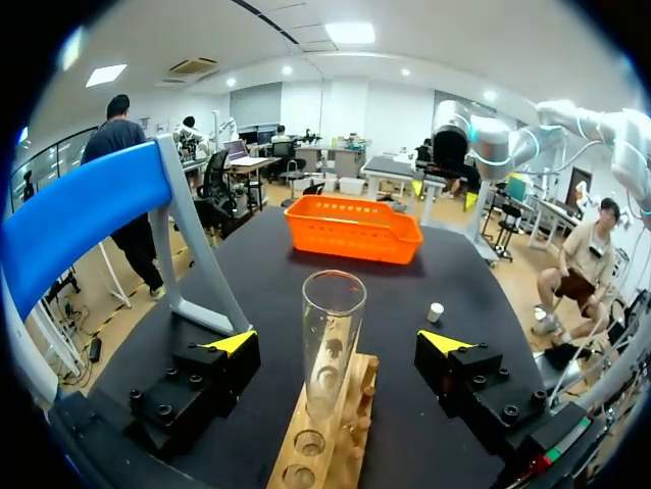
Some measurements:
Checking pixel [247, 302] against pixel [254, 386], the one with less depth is pixel [254, 386].
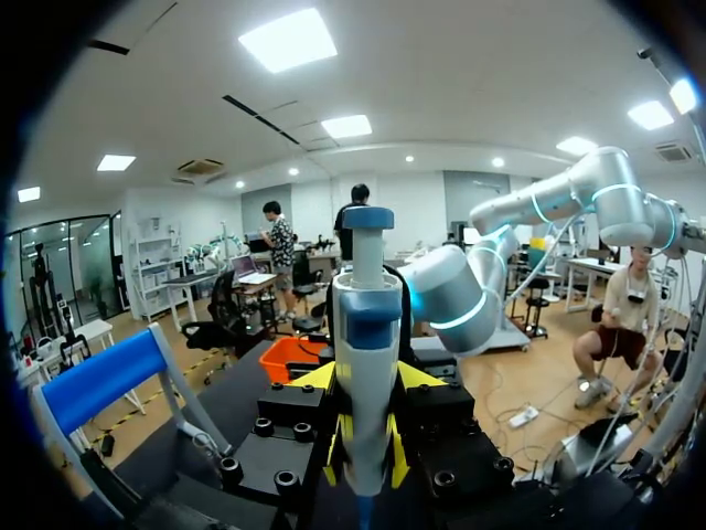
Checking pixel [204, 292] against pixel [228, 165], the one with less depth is pixel [228, 165].
